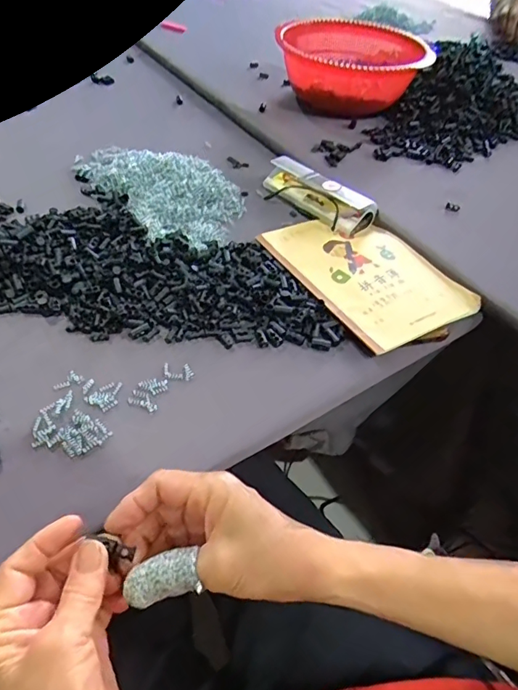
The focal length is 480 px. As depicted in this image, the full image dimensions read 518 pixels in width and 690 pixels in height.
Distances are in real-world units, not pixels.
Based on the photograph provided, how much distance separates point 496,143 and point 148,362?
2.110ft

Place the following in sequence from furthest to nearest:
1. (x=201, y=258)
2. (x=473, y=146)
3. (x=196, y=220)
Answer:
(x=473, y=146), (x=196, y=220), (x=201, y=258)

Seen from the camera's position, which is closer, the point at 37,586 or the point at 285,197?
the point at 37,586

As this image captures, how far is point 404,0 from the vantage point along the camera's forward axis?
1329 mm

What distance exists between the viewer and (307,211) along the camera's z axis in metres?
0.601

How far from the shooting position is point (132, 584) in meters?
0.264

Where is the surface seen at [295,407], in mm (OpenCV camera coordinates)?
(31, 53, 411)

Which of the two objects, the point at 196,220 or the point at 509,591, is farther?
the point at 196,220

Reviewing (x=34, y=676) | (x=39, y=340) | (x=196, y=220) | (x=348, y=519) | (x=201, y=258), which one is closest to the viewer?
(x=34, y=676)

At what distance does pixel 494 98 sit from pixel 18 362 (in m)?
0.793

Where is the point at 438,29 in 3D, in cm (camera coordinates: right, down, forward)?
(46.6, -81.9, 125.0)

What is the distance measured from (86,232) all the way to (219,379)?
23.8cm

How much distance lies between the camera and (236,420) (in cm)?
39.6

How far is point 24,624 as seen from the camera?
24.4 centimetres

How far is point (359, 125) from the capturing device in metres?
0.756

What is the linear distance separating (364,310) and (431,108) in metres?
0.458

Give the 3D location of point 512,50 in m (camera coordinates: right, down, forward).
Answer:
(0.574, -0.668, 1.094)

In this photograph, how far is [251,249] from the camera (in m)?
0.535

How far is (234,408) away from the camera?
0.404m

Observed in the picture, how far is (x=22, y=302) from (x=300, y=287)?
275 millimetres

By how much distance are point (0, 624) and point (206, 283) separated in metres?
0.325

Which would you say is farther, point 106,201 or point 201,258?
point 106,201

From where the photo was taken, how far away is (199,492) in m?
0.277
